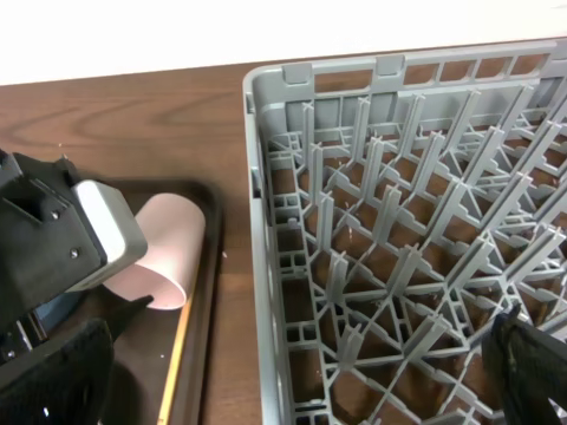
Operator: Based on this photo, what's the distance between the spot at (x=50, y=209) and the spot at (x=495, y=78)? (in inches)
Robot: Best guess: 17.1 in.
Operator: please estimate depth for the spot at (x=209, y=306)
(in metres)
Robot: 0.341 m from the camera.
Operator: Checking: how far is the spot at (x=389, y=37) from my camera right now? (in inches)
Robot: Roughly 21.1 in from the viewpoint.
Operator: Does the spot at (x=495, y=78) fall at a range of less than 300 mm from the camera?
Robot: no
